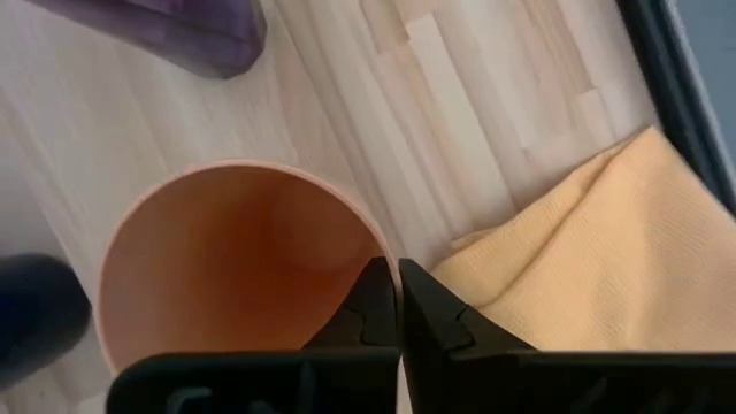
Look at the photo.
How far apart are point x=498, y=189 and the orange cup at x=236, y=265 in real space, point to point?
around 214 millimetres
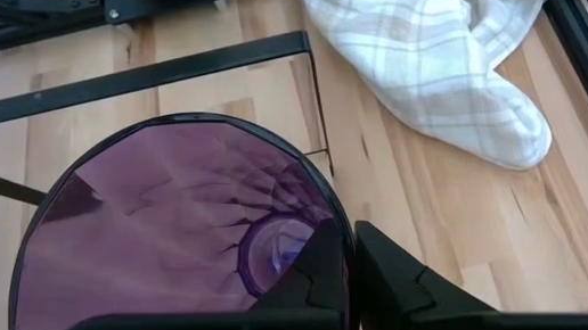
How far apart are point x=582, y=303 and point x=569, y=305 in real space, point to point?
around 10 millimetres
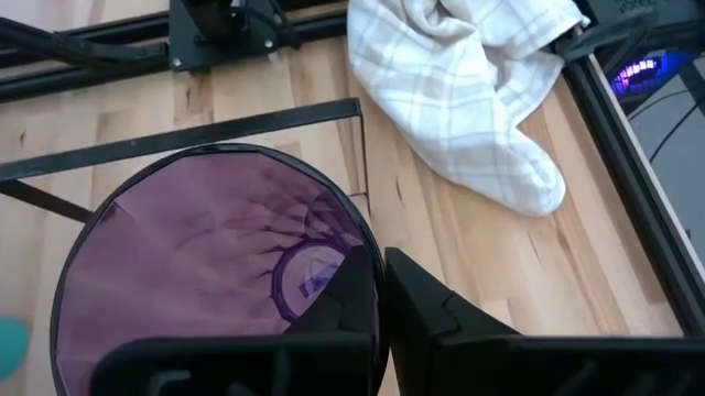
How far apart are point x=29, y=294 and the tumbler at x=198, y=274 in real space, point to point?
around 346 millimetres
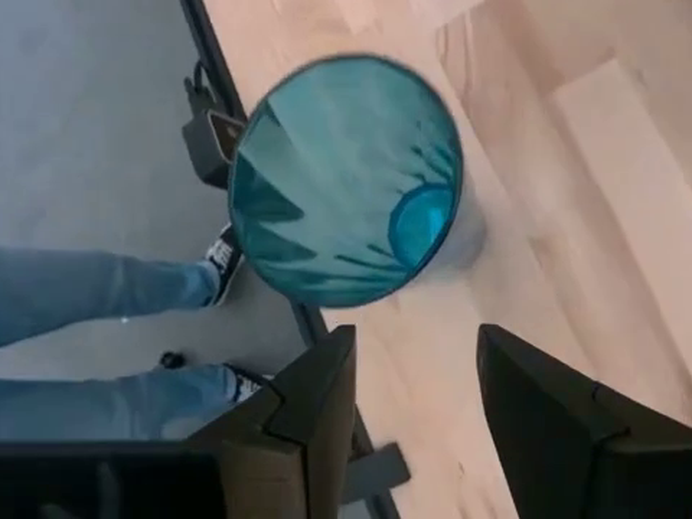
How far apart are point x=28, y=199 and point x=248, y=330 in real space, point to point?
around 1077 millimetres
